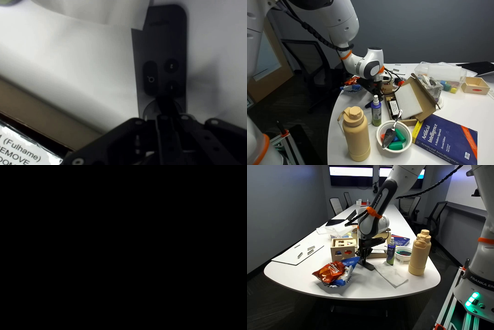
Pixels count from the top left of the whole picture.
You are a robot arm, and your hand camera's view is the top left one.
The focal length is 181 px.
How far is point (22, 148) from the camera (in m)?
0.146
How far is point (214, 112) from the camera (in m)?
0.184
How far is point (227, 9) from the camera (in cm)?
14.9
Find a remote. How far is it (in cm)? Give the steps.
Pixel: (160, 46)
Edge pixels: (134, 63), (186, 59)
Apparent size = √((186 - 134)² + (63 - 59)²) = 52 px
True size ≈ 4.6 cm
Depth = focal length · true size / apparent size = 181 · 4.6 / 52 = 16.0 cm
